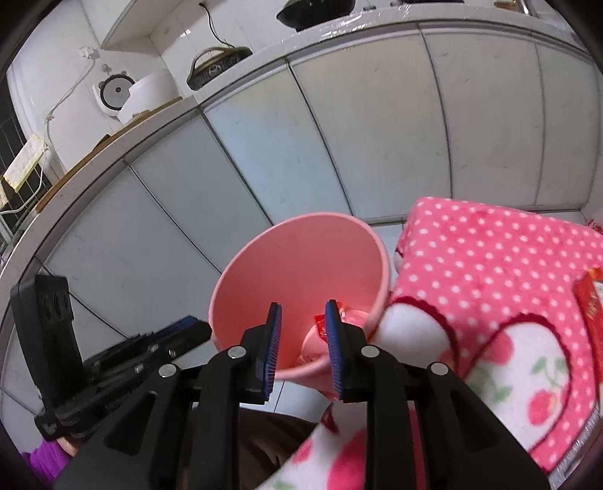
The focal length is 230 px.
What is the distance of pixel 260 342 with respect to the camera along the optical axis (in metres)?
0.085

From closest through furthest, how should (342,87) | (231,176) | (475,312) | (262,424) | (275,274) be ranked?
(475,312), (262,424), (275,274), (342,87), (231,176)

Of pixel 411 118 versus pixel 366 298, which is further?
pixel 411 118

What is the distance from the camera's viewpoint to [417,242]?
0.212 meters

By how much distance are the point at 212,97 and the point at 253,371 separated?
0.859m

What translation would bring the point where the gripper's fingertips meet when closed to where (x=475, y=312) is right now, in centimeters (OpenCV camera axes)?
(14.1, 1.6, 1.8)

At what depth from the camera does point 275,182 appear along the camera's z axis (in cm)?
88.1

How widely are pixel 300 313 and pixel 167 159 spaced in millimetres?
596

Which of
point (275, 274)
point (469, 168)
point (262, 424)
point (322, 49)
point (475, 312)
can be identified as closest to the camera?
point (475, 312)

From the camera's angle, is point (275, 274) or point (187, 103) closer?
point (275, 274)

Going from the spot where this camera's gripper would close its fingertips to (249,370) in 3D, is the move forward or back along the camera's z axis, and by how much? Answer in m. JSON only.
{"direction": "back", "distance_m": 0.058}

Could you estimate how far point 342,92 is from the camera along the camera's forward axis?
552mm

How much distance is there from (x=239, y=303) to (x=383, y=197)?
66.9 cm

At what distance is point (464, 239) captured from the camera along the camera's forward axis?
0.191 metres

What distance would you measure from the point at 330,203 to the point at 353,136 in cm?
29.5

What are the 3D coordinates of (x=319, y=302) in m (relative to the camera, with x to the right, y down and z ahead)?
(0.031, 0.100, 0.417)

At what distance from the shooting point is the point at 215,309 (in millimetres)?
271

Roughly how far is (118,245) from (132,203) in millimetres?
120

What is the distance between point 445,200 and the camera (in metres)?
0.226

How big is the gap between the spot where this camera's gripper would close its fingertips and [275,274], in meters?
0.235

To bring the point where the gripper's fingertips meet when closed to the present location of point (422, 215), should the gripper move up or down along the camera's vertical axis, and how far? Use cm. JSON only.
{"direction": "up", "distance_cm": 7.2}

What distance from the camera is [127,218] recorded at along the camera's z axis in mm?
480

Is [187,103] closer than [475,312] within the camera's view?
No

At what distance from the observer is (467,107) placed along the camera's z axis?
0.444 meters

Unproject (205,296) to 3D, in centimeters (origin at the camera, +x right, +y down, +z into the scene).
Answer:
(-31.9, 16.0, 71.2)

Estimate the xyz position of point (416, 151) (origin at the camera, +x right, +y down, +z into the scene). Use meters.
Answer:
(0.357, -0.303, 0.619)

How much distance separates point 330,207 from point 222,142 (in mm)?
499
